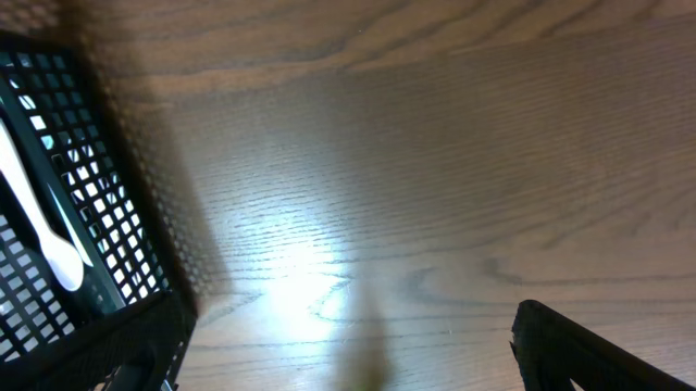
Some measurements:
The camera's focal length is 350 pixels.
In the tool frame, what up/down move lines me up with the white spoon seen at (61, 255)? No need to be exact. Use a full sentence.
The TCP, moving up or down in gripper coordinates to center on the white spoon seen at (61, 255), needs to go 10 cm down.

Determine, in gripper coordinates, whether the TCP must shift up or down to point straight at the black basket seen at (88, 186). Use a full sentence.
To aim directly at the black basket seen at (88, 186), the end effector must shift, in its own frame, down.

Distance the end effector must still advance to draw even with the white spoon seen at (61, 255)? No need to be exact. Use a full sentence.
The forward distance from the fingertips along the gripper's pointing direction to the white spoon seen at (61, 255) is 18 cm.

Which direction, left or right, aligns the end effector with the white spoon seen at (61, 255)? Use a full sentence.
In this image, the white spoon seen at (61, 255) sits on the gripper's left.

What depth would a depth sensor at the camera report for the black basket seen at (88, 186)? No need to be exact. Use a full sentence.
The estimated depth of the black basket from the camera is 24 cm.

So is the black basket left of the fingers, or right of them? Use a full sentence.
Relative to the gripper, the black basket is on the left.

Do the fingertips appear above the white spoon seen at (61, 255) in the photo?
No.

